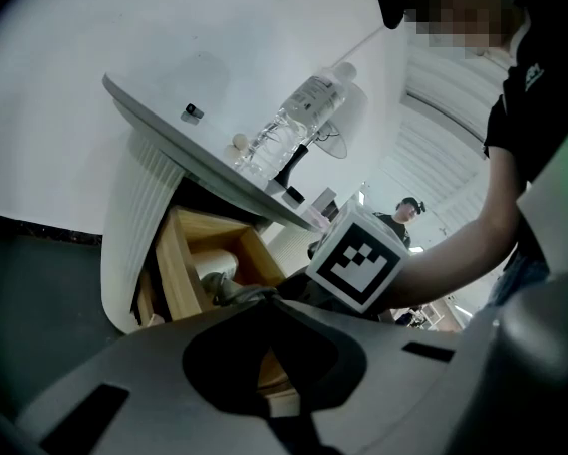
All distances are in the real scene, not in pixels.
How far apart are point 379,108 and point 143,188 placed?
1796 millimetres

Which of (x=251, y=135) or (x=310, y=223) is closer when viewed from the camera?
(x=310, y=223)

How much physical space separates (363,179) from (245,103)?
2.149m

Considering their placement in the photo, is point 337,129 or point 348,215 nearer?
point 348,215

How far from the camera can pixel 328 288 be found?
0.390 ft

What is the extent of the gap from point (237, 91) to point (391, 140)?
2346 mm

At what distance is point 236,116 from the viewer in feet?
1.753

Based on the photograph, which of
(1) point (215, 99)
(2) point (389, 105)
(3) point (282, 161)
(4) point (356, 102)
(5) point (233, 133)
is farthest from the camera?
(2) point (389, 105)

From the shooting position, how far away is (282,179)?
17.01 inches

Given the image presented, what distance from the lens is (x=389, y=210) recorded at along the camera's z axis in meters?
4.237

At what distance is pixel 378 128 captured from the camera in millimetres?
1328

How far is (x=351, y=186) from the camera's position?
2016 millimetres

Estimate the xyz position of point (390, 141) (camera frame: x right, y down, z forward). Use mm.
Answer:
(1572, -1238, 1806)

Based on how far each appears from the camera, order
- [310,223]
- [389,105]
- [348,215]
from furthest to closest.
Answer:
[389,105] > [310,223] > [348,215]

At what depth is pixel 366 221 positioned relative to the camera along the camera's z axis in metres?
0.109

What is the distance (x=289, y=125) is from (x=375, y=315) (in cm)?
25.8

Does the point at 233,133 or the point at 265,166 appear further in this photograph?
the point at 233,133

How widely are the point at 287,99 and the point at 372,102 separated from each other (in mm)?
1403

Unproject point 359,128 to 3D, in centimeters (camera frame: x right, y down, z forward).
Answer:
(23.0, -29.3, 38.3)

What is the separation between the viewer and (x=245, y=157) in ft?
0.638

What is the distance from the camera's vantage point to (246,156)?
0.194 metres

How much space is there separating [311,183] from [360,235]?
4.162ft

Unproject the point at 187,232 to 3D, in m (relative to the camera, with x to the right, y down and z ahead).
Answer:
(-0.184, 0.010, 0.255)
